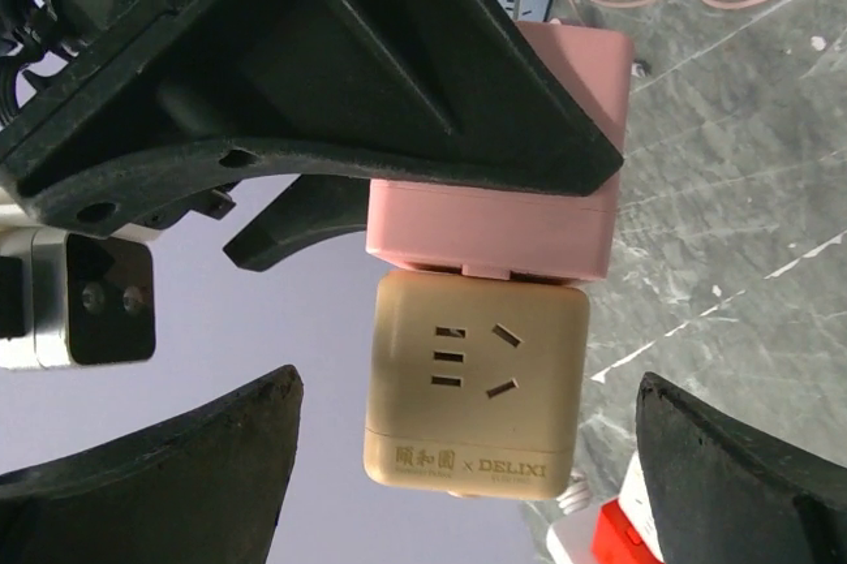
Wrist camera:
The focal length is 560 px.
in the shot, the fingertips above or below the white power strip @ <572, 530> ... above
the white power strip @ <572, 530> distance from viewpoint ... 0.447 metres
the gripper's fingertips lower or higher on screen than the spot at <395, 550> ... higher
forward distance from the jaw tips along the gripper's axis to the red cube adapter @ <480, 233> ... 0.018 metres
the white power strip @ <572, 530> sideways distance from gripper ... 0.069 metres to the right
